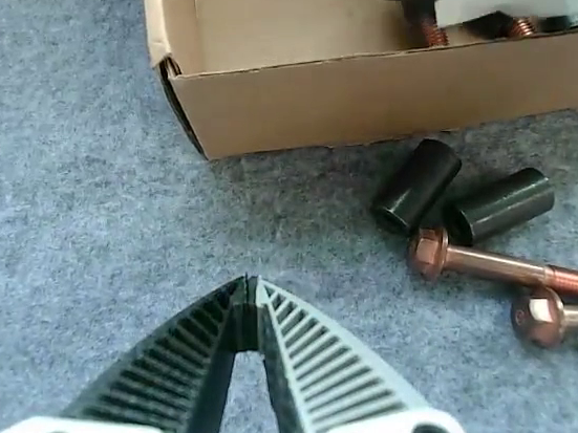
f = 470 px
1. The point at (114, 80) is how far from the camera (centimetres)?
20.1 cm
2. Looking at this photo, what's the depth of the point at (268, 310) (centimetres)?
11.1 cm
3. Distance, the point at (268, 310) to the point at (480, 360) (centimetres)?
9.2 cm
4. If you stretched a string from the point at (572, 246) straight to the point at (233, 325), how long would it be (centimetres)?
13.1 cm
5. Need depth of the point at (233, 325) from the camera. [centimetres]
11.4 cm
